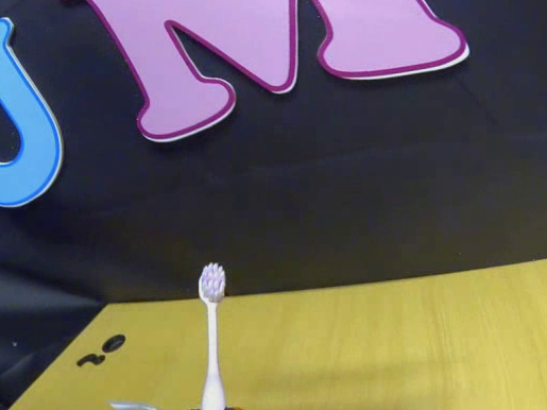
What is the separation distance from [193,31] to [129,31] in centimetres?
7.1

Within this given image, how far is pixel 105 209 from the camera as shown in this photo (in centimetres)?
45.1

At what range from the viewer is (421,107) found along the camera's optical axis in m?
0.33

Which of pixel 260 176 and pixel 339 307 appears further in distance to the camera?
pixel 339 307

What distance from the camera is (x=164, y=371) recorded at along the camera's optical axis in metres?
0.43

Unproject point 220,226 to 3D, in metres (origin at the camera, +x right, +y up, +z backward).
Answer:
(-0.071, -0.033, -0.455)

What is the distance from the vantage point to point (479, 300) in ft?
1.24

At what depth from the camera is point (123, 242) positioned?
493 millimetres

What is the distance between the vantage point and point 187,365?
432 mm

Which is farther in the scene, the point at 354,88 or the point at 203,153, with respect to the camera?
the point at 203,153

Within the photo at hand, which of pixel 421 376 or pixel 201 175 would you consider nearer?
pixel 421 376

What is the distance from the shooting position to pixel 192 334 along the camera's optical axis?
1.621 ft

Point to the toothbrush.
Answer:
(212, 359)

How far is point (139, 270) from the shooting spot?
0.54 m

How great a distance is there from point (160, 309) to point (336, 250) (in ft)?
1.14

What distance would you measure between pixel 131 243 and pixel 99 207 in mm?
85

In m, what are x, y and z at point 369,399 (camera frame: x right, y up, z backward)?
(0.111, -0.216, -0.291)

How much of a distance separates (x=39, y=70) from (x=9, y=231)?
1.135ft
